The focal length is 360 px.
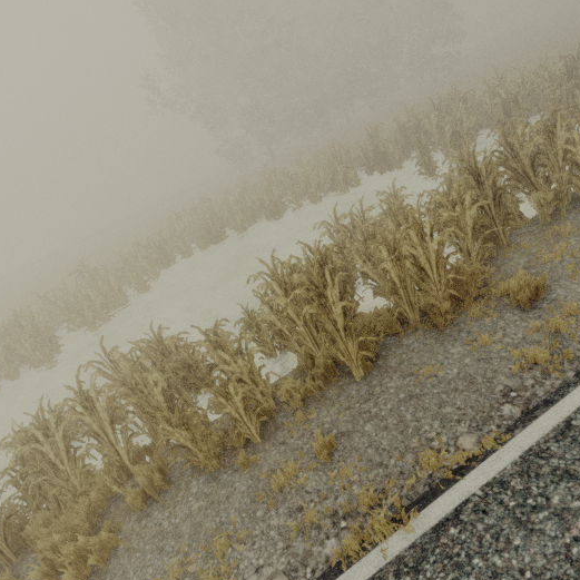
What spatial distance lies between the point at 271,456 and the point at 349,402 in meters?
1.27

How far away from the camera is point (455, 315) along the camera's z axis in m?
5.35

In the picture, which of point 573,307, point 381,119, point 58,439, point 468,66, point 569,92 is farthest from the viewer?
point 468,66

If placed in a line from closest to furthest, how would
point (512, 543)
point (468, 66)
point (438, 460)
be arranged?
point (512, 543)
point (438, 460)
point (468, 66)

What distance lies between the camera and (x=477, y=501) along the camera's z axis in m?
2.95

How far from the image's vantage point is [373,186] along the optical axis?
1622 cm

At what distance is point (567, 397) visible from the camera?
3.41 metres

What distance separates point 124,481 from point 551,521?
18.3 ft

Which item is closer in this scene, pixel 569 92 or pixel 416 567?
pixel 416 567

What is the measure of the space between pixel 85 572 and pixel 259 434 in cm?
252

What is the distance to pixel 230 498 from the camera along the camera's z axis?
431 centimetres

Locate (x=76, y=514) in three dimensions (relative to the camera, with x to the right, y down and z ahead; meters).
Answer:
(-2.86, 3.04, 4.79)

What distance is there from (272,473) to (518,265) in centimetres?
514

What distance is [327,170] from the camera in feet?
52.2

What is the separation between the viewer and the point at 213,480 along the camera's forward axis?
4679 millimetres

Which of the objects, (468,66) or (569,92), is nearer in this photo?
(569,92)

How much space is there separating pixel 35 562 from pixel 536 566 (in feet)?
19.5

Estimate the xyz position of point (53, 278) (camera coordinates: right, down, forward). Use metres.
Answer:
(-17.62, -0.72, 27.80)

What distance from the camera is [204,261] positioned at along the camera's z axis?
1785 centimetres

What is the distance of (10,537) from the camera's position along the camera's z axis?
502 cm

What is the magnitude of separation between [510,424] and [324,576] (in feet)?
7.74

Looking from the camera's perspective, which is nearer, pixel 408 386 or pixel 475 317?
pixel 408 386
